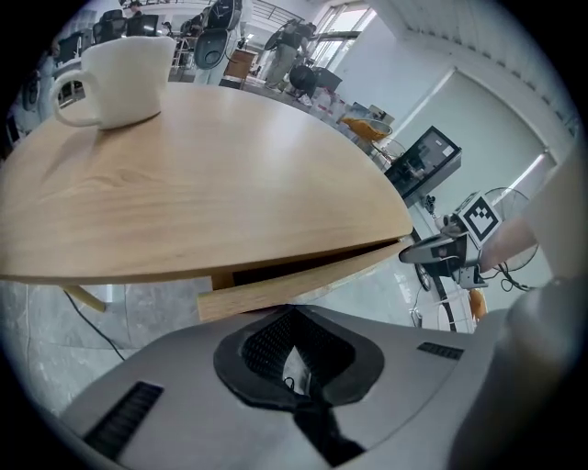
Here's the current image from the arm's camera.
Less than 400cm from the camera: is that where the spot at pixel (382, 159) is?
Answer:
yes
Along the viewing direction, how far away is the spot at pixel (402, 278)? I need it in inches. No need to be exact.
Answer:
42
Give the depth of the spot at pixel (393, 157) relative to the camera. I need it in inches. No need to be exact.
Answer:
78
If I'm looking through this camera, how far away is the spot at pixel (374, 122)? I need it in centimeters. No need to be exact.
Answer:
158
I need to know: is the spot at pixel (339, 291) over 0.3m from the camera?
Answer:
yes
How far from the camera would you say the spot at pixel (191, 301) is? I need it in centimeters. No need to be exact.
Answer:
38
